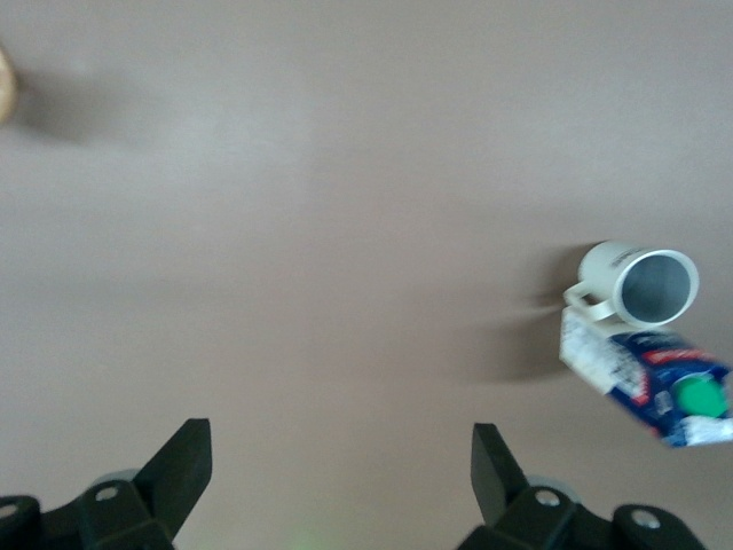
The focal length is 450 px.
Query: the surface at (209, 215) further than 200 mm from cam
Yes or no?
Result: yes
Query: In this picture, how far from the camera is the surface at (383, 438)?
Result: about 610 mm
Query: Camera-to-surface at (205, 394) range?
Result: about 602 mm
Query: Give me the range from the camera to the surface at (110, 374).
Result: about 599 mm
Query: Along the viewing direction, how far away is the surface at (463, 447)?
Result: about 609 mm
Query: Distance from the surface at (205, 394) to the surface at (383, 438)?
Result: about 250 mm
